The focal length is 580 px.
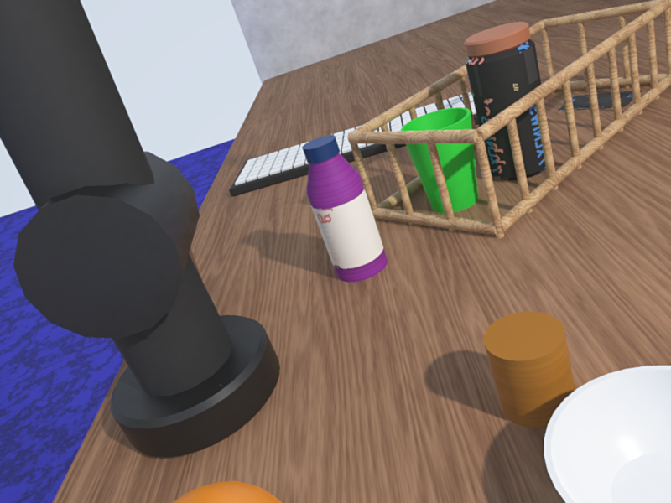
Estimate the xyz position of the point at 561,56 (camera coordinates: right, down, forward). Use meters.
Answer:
(0.384, -0.331, 0.977)

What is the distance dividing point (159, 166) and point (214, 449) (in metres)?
0.197

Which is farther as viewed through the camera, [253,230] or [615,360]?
[253,230]

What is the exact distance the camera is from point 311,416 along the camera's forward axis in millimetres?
385

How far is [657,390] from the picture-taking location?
0.282 metres

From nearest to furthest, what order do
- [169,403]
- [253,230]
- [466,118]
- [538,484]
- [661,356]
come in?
[538,484] → [661,356] → [169,403] → [466,118] → [253,230]

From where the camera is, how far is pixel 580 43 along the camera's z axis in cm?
75.4

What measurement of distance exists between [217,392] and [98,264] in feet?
0.377

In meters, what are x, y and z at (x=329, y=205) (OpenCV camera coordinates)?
(-0.005, -0.039, 0.492)

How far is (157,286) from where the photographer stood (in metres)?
0.345

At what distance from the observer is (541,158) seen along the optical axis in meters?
0.590

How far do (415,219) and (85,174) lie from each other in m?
0.334

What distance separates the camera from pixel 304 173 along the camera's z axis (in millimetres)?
849

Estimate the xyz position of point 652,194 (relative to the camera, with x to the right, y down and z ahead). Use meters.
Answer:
(0.272, -0.049, 0.495)

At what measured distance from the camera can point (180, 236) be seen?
354mm

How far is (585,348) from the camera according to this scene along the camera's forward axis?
0.359 meters

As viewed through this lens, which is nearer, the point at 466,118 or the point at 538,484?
the point at 538,484

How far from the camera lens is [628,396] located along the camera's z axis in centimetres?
28.6

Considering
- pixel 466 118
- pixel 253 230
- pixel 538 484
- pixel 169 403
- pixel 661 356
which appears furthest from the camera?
pixel 253 230

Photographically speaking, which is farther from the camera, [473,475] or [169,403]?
[169,403]

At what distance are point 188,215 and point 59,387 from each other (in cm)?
196.0

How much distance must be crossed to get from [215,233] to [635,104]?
0.526m

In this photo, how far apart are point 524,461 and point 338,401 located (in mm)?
132
